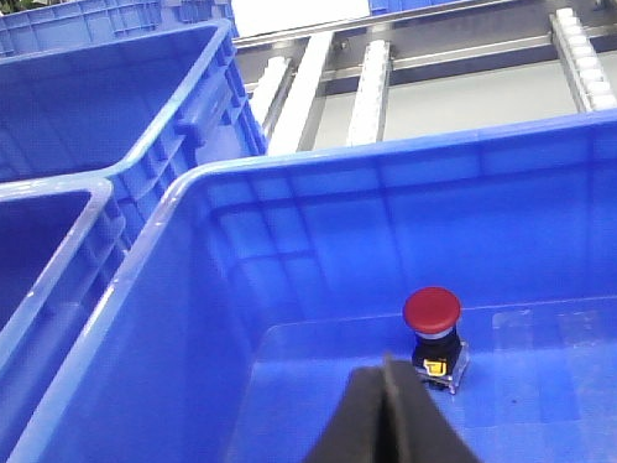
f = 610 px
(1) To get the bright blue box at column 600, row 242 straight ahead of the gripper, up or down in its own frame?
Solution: The gripper should go down.
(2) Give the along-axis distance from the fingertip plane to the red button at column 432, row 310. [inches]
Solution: That'd be 10.5 inches.
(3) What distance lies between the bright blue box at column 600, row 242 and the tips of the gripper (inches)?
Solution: The bright blue box at column 600, row 242 is 14.3 inches away.
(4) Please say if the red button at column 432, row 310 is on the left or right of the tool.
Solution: I'm going with right.
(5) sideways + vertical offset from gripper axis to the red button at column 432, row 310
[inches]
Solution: Shift 1.4 inches to the right and 4.4 inches down.
